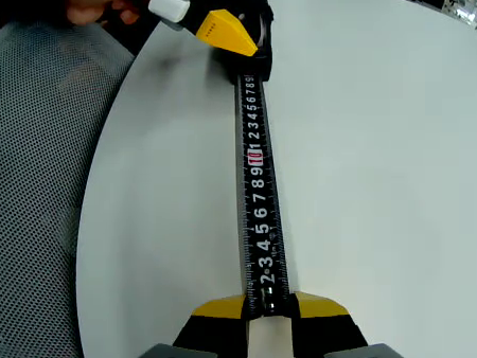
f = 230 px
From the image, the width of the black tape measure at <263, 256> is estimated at 0.022 m.
